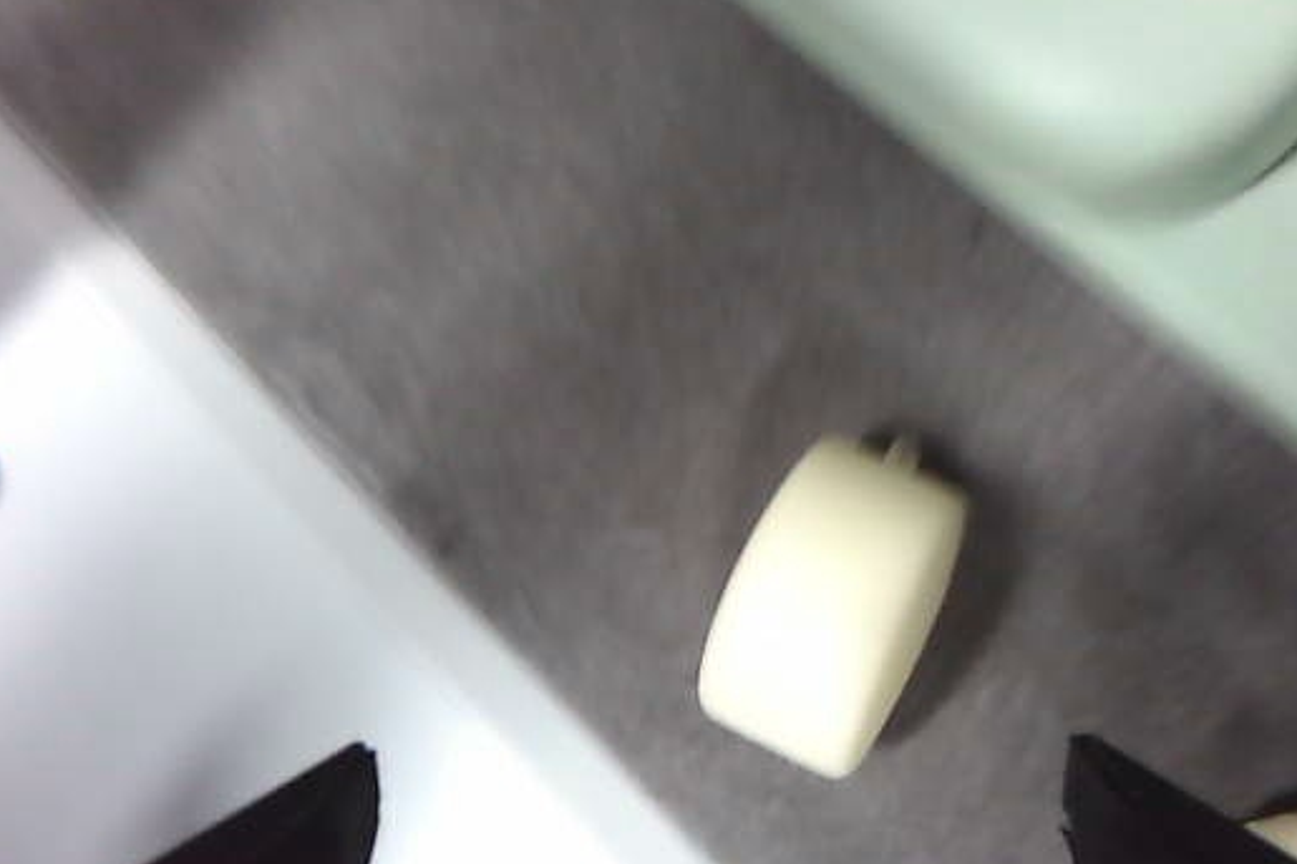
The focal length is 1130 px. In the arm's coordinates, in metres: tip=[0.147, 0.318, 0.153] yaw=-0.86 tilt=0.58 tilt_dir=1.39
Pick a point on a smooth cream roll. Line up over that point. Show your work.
Smooth cream roll: pixel (832, 603)
Where the gripper would land: (945, 687)
Error right in the image ≈ -0.012 m
Error up in the image ≈ 0.018 m
Image right, in the arm's axes = (cos(yaw), sin(yaw)) = (cos(-0.86), sin(-0.86)) = (0.652, -0.758)
Image up, in the arm's axes = (-sin(yaw), cos(yaw)) = (0.758, 0.652)
Move = error right * image right + error up * image up = -0.012 * (0.652, -0.758) + 0.018 * (0.758, 0.652) = (0.006, 0.021) m
Target = tip + move = (0.147, 0.318) + (0.006, 0.021) = (0.153, 0.339) m
Length of the move = sqrt(0.006^2 + 0.021^2) = 0.022 m
Lined up to begin with (within 0.02 m)? 0.022 >= 0.02, so no
